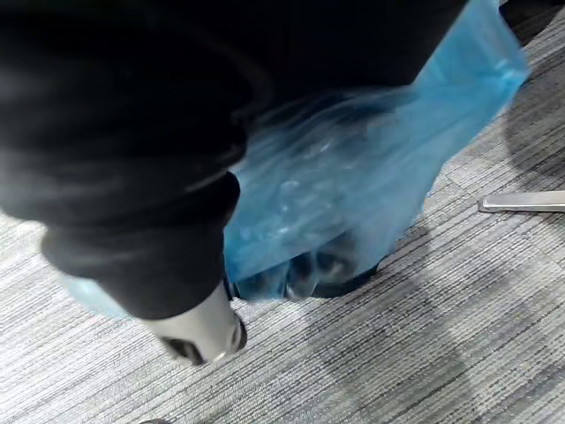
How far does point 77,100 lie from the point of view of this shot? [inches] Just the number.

1.6

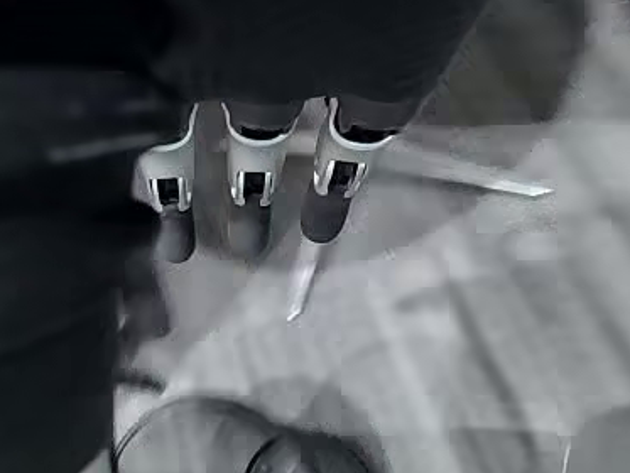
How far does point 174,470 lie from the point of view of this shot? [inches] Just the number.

26.1

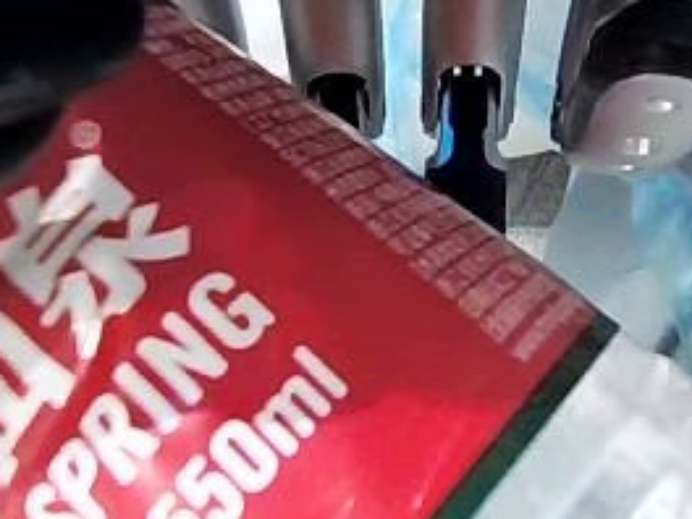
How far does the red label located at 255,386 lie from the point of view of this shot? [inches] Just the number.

2.9

